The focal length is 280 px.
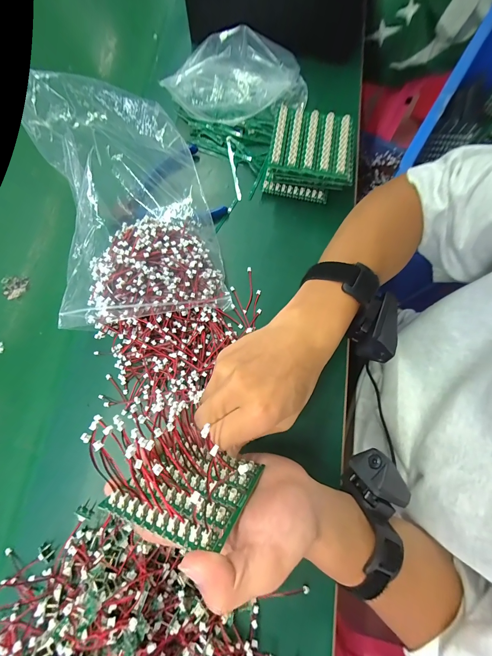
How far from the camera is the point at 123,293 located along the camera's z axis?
0.876 feet

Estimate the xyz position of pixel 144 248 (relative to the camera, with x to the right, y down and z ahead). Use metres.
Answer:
(-0.100, -0.078, 0.273)

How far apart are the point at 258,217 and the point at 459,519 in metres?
0.359

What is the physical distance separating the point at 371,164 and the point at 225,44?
60.0cm

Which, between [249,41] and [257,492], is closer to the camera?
[257,492]

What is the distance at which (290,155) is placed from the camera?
30.7 centimetres

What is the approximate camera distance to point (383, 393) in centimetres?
36.9

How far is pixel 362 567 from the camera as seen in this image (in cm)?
20.1

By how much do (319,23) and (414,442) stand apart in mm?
680

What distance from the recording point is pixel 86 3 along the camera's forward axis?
580 mm

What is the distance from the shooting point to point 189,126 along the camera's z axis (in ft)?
1.229

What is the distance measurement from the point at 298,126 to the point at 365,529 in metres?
0.397

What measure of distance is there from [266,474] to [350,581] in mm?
93

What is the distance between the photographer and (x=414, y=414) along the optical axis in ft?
1.146

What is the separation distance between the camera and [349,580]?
20.0cm

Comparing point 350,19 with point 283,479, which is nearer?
point 283,479

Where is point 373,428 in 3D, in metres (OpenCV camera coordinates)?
(0.174, 0.138, 0.377)

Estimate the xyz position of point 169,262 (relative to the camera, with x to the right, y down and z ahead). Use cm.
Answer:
(-7.7, -6.6, 27.9)

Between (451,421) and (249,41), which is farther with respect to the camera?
(249,41)

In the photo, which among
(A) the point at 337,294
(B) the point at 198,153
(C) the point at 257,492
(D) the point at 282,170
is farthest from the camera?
(B) the point at 198,153

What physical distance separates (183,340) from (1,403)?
2.479ft

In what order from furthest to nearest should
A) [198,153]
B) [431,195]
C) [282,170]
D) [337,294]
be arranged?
[198,153]
[282,170]
[431,195]
[337,294]

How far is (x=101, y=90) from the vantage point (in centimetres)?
24.3
